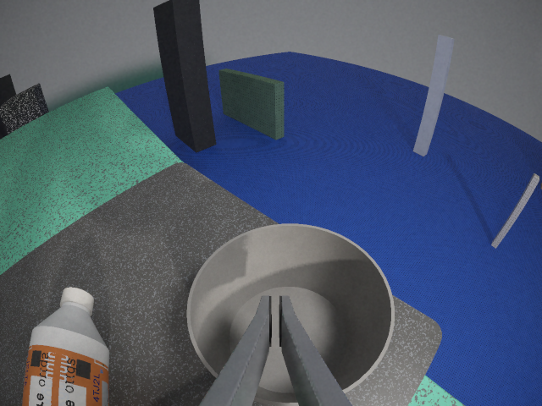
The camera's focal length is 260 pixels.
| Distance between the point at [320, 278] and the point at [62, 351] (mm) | 201 |
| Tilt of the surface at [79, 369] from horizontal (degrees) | 55 |
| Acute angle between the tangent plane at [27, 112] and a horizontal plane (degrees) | 90 |
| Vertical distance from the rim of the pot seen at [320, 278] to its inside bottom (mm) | 63 |
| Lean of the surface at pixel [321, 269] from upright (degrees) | 13 |
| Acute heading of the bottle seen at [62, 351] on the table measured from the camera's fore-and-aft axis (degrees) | 12 |
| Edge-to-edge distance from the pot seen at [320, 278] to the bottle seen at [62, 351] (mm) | 82 |
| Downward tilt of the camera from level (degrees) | 41 |
